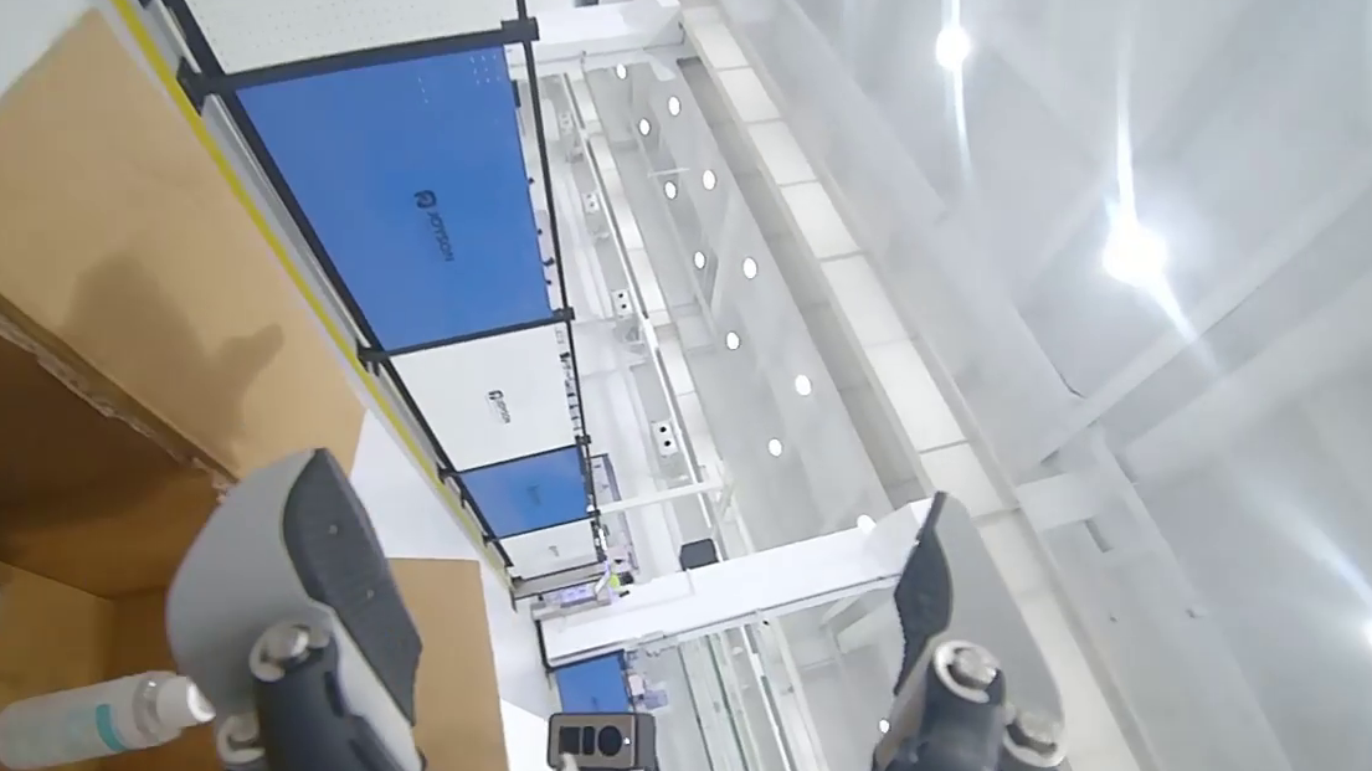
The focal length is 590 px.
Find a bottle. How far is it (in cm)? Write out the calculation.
Pixel: (87, 720)
Endpoints: (93, 686), (108, 756)
Apparent size = sqrt((108 - 93)**2 + (756 - 686)**2) = 72 px
Physical size ~ 3.8 cm
Distance = focal length * physical size / apparent size = 590 * 3.8 / 72 = 31.1 cm
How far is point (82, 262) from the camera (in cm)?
22.0
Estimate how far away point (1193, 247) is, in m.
2.985
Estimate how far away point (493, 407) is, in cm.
377.1
